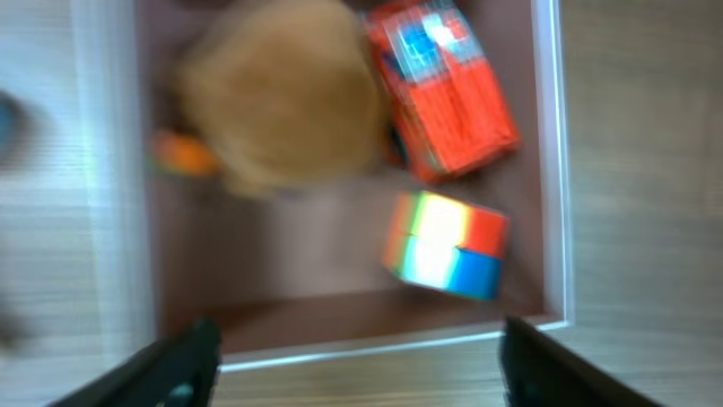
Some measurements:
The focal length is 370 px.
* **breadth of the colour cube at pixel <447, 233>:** 1.9 inches
